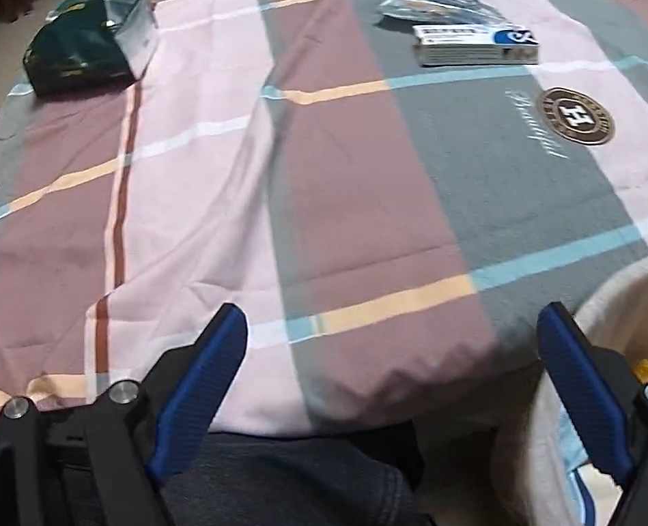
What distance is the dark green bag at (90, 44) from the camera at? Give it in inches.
13.9 inches, roughly.
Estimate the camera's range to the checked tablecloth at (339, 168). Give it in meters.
0.316 meters from the camera.
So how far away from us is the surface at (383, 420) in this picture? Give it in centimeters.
It's 26.0 centimeters away.
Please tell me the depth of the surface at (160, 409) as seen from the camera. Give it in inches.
Looks like 3.2 inches.
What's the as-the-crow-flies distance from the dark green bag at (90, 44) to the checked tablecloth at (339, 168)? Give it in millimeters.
Roughly 310 millimeters.
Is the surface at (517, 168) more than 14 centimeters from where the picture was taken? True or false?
true
